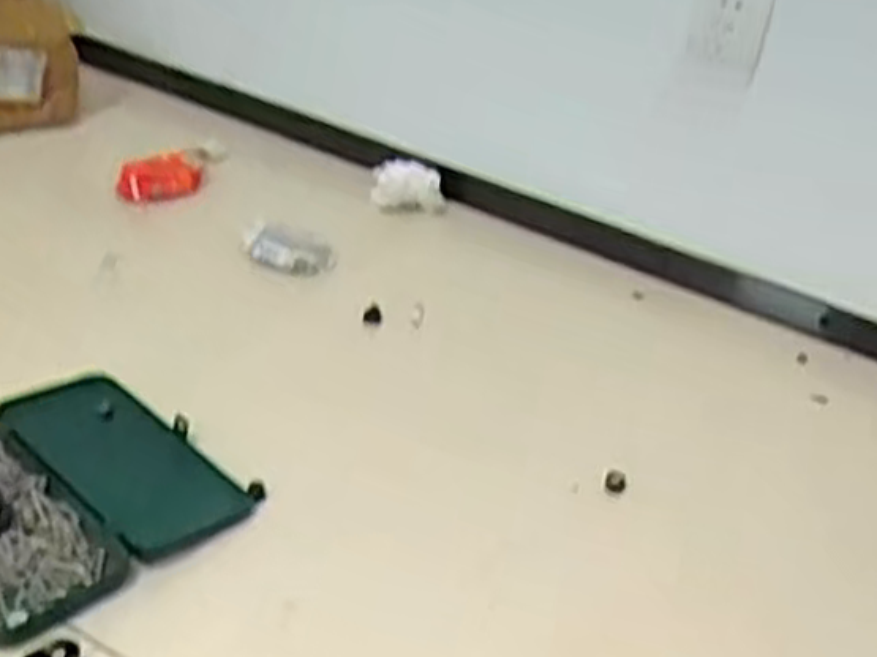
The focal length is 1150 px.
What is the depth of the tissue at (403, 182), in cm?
145.8
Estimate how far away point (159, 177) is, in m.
1.372
